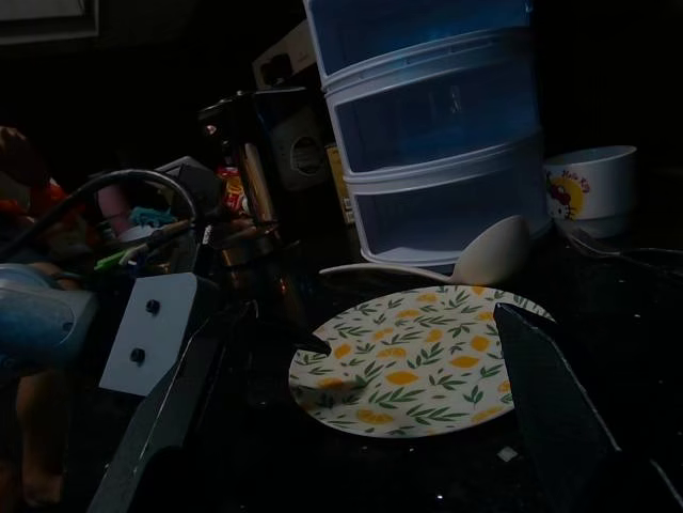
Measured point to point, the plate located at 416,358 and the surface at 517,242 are 13.9 cm apart.
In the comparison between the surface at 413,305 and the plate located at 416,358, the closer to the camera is the plate located at 416,358.
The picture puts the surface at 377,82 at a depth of 44.1 cm.
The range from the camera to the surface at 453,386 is 27.4 cm.
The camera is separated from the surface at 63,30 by 108.0 cm.
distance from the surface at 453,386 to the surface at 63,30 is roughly 126.2 cm
